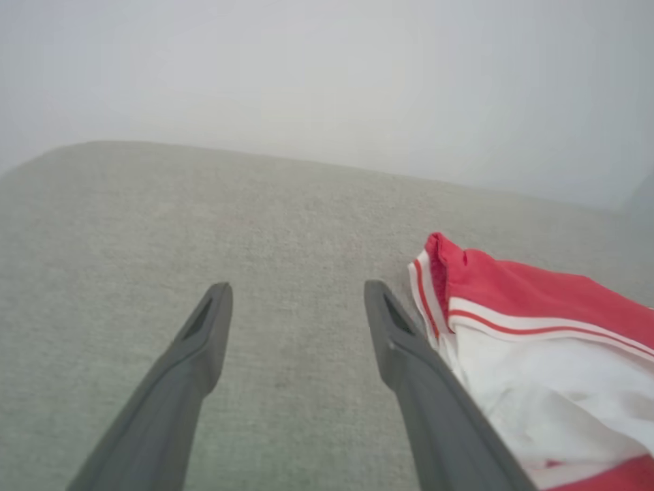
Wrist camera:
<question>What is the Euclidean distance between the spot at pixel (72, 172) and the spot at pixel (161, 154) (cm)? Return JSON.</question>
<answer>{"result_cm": 9.2}</answer>
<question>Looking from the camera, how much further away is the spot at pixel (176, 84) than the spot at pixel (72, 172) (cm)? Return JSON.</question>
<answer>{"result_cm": 20.8}</answer>
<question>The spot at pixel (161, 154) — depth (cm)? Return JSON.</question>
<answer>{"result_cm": 37.1}</answer>
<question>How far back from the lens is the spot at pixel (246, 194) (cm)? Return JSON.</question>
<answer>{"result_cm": 31.3}</answer>
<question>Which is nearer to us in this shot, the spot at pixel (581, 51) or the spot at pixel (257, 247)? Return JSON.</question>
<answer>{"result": "spot at pixel (257, 247)"}</answer>
